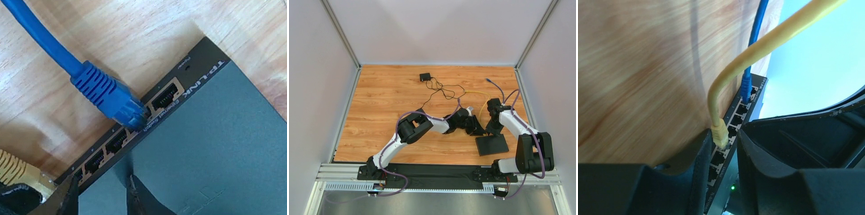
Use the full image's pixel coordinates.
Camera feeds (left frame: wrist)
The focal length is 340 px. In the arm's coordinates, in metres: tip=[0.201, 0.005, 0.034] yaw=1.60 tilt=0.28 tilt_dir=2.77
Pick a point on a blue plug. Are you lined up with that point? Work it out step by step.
Blue plug: pixel (111, 99)
Where the gripper would land: (102, 187)
Error right in the picture ~ 0.005 m
Error up in the picture ~ 0.039 m
Picture right, in the arm's axes = (cos(yaw), sin(yaw)) = (cos(1.60), sin(1.60)) = (-0.029, 1.000)
Picture up, in the arm's axes = (-sin(yaw), cos(yaw)) = (-1.000, -0.029)
Move = error right * picture right + error up * picture up = 0.005 * (-0.029, 1.000) + 0.039 * (-1.000, -0.029) = (-0.039, 0.004) m
Goal = tip + move = (0.201, 0.005) + (-0.039, 0.004) = (0.162, 0.009) m
Distance to move = sqrt((-0.039)**2 + 0.004**2) = 0.039 m
Lined up (within 0.02 m)? 0.039 >= 0.02, so no
